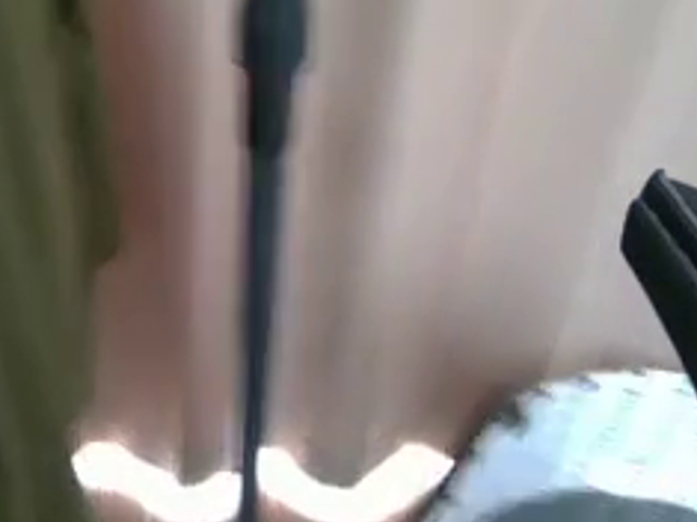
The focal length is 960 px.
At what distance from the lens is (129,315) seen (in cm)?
88.8

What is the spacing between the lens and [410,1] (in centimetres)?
71.7

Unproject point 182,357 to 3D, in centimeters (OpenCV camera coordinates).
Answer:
(-16.3, 9.4, 93.9)

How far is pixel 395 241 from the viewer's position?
0.91 m

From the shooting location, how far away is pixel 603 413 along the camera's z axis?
2.549 ft

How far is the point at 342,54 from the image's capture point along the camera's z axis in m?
0.74

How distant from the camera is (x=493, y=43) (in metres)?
0.77

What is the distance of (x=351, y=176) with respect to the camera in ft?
2.73

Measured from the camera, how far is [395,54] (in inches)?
29.60

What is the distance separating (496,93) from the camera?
805mm

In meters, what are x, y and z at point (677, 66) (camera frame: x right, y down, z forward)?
(0.261, -0.157, 0.820)
